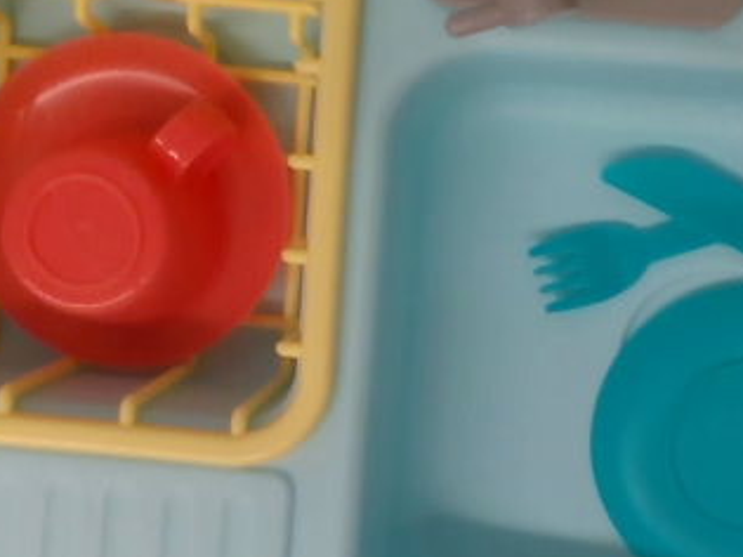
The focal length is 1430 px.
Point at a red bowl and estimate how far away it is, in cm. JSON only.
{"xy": [126, 189], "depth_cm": 39.6}
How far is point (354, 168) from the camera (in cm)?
38.2
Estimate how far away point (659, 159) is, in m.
0.43
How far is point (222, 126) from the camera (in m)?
0.41
